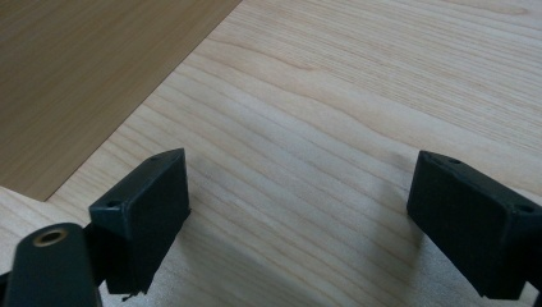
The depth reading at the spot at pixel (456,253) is 72 millimeters.
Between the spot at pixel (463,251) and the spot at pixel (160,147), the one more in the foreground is the spot at pixel (463,251).
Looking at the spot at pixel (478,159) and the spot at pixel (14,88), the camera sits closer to the spot at pixel (14,88).
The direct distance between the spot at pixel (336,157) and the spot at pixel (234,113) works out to 48 millimeters.
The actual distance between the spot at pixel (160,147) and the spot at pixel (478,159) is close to 129 millimeters.
